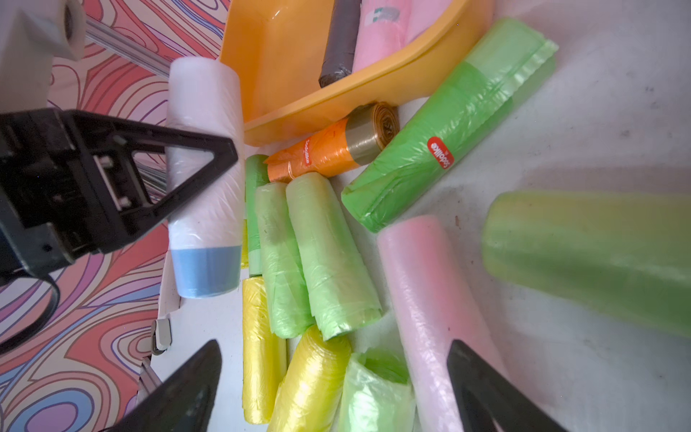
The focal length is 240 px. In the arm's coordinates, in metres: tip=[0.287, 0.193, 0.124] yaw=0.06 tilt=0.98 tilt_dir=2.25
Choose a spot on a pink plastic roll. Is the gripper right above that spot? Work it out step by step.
Pink plastic roll: pixel (435, 308)
Spot straight below the gripper: (411, 332)
Gap right in the image ≈ 0.015 m
Gap up in the image ≈ 0.013 m
Image right, in the arm's axes = (cos(yaw), sin(yaw)) = (cos(0.06), sin(0.06)) = (0.998, 0.060)
Image up, in the arm's axes = (-sin(yaw), cos(yaw)) = (-0.060, 0.998)
Move = gap right · image right + gap up · image up = 0.015 · (0.998, 0.060) + 0.013 · (-0.060, 0.998) = (0.014, 0.014) m
Target = tip + move = (0.287, 0.193) + (0.014, 0.014) = (0.301, 0.207) m
Distance to move = √(0.014² + 0.014²) = 0.01980 m
Lined up (within 0.02 m)? 0.01980 < 0.02, so yes
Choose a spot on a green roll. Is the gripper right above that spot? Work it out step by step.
Green roll: pixel (507, 66)
Spot straight below the gripper: (411, 332)
Gap right in the image ≈ 0.070 m
Gap up in the image ≈ 0.136 m
Image right, in the arm's axes = (cos(yaw), sin(yaw)) = (cos(0.06), sin(0.06)) = (0.998, 0.060)
Image up, in the arm's axes = (-sin(yaw), cos(yaw)) = (-0.060, 0.998)
Move = gap right · image right + gap up · image up = 0.070 · (0.998, 0.060) + 0.136 · (-0.060, 0.998) = (0.062, 0.140) m
Target = tip + move = (0.287, 0.193) + (0.062, 0.140) = (0.349, 0.333) m
Distance to move = √(0.062² + 0.140²) = 0.153 m
Lined up (within 0.02 m)? 0.153 ≥ 0.02, so no
